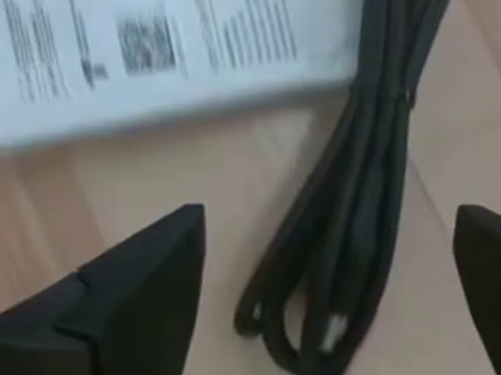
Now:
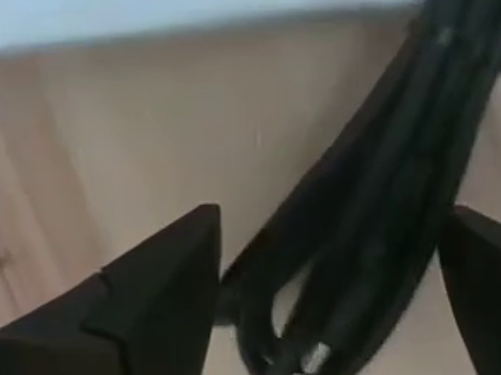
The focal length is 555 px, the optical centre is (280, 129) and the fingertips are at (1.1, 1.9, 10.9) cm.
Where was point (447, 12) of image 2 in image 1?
[374, 70]
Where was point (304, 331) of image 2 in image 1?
[319, 313]
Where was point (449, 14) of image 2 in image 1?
[375, 71]
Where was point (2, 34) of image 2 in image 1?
[74, 120]
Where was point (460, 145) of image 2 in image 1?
[399, 157]
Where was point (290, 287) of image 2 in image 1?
[296, 296]
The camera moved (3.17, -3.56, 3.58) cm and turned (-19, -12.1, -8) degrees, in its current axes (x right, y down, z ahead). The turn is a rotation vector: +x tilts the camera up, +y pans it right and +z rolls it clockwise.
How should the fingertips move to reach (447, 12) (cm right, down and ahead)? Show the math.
Match in image 1: (374, 70)
Lens distortion: small
Corrected for the turn = (374, 70) rotated by (19, 12.1, 8) degrees = (541, -116)
Shift in y = -116 − 12 = -128 px
Pixels from centre = -116 − 129 = -245 px
Depth = (focal length × move down − pixels from centre × move ahead) / shift = (555 × (-3.56) − (-245) × 3.58) / (-128) = (-1975.8 − (-877.1)) / (-128) = -1098.7 / (-128) = 8.6 cm
Right of the camera = (x − centre x) × depth / focal length = (447 − 280) × 8.6 / 555 = 2.6 cm
Down from the camera = (y − centre y) × depth / focal length = (12 − 129) × 8.6 / 555 = -1.8 cm
Offset = (right, down, depth) − fingertips = (2.6, -1.8, 8.6) − (1.1, 1.9, 10.9) = (1.5, -3.7, -2.3) cm
Between the fingers? no
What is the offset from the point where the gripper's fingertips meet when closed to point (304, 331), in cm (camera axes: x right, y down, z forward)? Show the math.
Match in image 1: (319, 313)
Lens distortion: small
Corrected for the turn = (319, 313) rotated by (19, 12.1, 8) degrees = (422, 137)
Shift in y = 137 − 331 = -194 px
Pixels from centre = 137 − 129 = 8 px
Depth = (focal length × move down − pixels from centre × move ahead) / shift = (555 × (-3.56) − 8 × 3.58) / (-194) = (-1975.8 − 28.64) / (-194) = -2004.44 / (-194) = 10.3 cm
Right of the camera = (x − centre x) × depth / focal length = (304 − 280) × 10.3 / 555 = 0.4 cm
Down from the camera = (y − centre y) × depth / focal length = (331 − 129) × 10.3 / 555 = 3.7 cm
Offset = (right, down, depth) − fingertips = (0.4, 3.7, 10.3) − (1.1, 1.9, 10.9) = (-0.7, 1.8, -0.6) cm
Between the fingers? maybe
